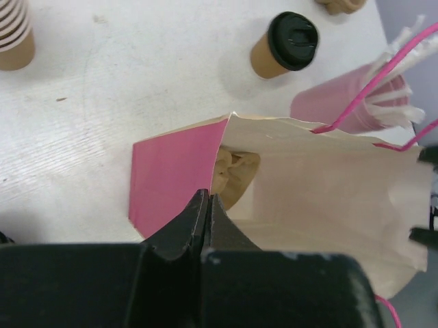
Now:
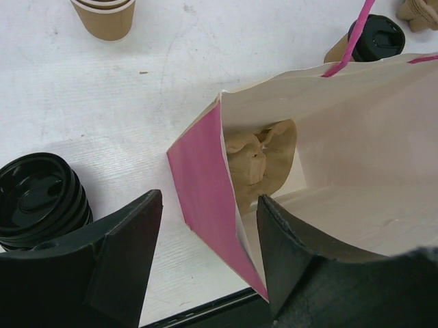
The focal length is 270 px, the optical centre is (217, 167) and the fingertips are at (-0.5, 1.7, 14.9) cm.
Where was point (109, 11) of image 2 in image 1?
[7, 47]
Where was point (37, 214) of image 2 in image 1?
out of view
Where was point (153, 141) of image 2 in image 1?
[87, 170]
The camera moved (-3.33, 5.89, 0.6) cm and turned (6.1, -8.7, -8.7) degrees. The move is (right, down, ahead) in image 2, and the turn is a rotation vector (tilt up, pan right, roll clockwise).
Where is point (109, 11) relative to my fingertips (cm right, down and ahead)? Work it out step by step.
Match in image 1: (7, 47)
Lens distortion: small
Corrected for the turn = (7, 47) rotated by (-6.1, 8.7, 8.7) degrees = (88, 66)
Shift in y = 66 − 11 = 55 px
Pixels from centre = 66 − 167 = -101 px
Depth = (focal length × move down − pixels from centre × move ahead) ÷ shift = (270 × 5.89 − (-101) × 0.6) ÷ 55 = (1590.3 − (-60.6)) ÷ 55 = 1650.9 ÷ 55 = 30.0 cm
Right of the camera ≈ -12.1 cm
Down from the camera ≈ -17.6 cm
From the fingertips = (right, down, depth) − fingertips = (-12.1, -17.6, 30.0) − (-0.5, 1.7, 14.9) = (-11.6, -19.3, 15.1) cm
Between the fingers? no
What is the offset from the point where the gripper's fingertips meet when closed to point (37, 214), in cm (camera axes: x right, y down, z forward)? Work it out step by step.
Match in image 1: out of view, so can't triangulate
Depth by eye ≈ 26.0 cm
Right of the camera ≈ -17.5 cm
Down from the camera ≈ 4.6 cm
From the fingertips = (right, down, depth) − fingertips = (-17.5, 4.6, 26.0) − (-0.5, 1.7, 14.9) = (-17.0, 2.9, 11.1) cm
Between the fingers? no
